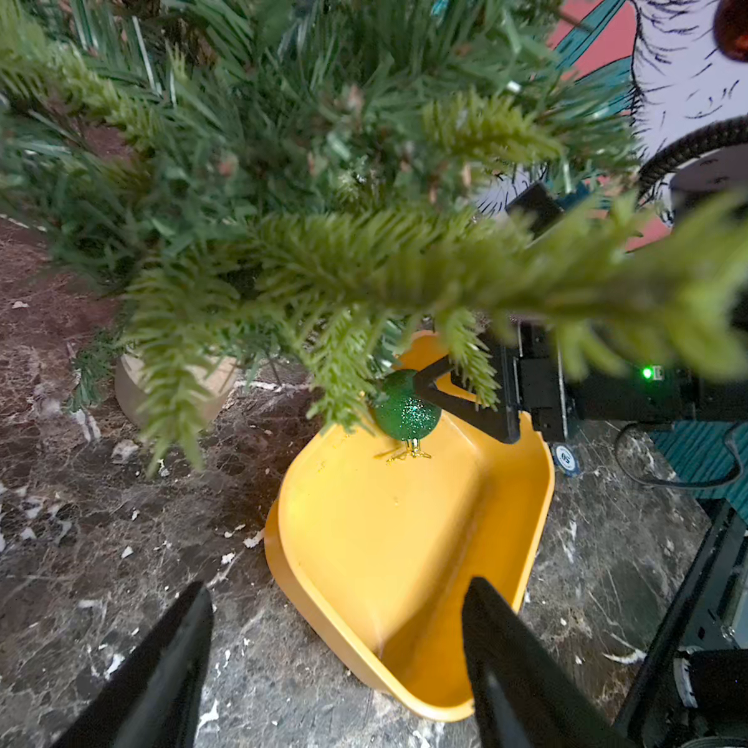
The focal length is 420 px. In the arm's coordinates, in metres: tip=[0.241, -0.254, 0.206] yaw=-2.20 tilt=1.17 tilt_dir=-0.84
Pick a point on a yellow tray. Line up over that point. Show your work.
Yellow tray: pixel (381, 536)
Going straight down, the gripper lands at: (180, 662)
Offset right in the image ≈ 0.129 m
Offset up in the image ≈ 0.078 m
Image right, in the arm's axes = (cos(yaw), sin(yaw)) = (cos(-2.20), sin(-2.20)) = (-0.589, -0.808)
Image up, in the arm's axes = (-sin(yaw), cos(yaw)) = (0.808, -0.589)
Move = offset right × image right + offset up × image up = 0.129 × (-0.589, -0.808) + 0.078 × (0.808, -0.589) = (-0.013, -0.150) m
New position = tip + move = (0.241, -0.254) + (-0.013, -0.150) = (0.228, -0.404) m
Length of the move = √((-0.013)² + (-0.150)²) = 0.151 m
Lined up to begin with (within 0.02 m)? 0.151 ≥ 0.02, so no
